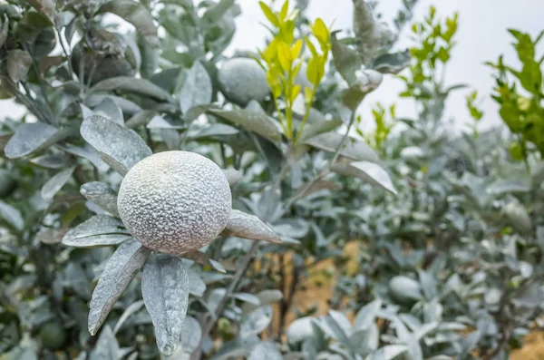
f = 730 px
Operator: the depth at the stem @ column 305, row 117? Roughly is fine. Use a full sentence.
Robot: The distance from the camera to the stem @ column 305, row 117 is 24in.
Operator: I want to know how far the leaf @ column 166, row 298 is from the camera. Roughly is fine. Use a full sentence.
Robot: Relative to the camera, the leaf @ column 166, row 298 sits at a depth of 19in.
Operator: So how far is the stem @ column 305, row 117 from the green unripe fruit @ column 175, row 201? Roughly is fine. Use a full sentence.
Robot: The Euclidean distance from the stem @ column 305, row 117 to the green unripe fruit @ column 175, row 201 measures 7in.
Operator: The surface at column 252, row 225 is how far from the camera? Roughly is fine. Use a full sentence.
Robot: In camera coordinates, the surface at column 252, row 225 has a depth of 20in.
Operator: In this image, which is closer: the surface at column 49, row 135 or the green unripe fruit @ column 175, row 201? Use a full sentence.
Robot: Of the green unripe fruit @ column 175, row 201 and the surface at column 49, row 135, the one nearer the lens is the green unripe fruit @ column 175, row 201.
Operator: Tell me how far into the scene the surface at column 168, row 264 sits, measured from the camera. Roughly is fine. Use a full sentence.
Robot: The camera is separated from the surface at column 168, row 264 by 20in.
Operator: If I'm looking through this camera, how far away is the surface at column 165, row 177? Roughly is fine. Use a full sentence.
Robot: From the look of it, the surface at column 165, row 177 is 18in from the camera.
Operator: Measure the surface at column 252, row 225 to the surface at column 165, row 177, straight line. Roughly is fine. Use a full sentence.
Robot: The straight-line distance between the surface at column 252, row 225 and the surface at column 165, row 177 is 3in.
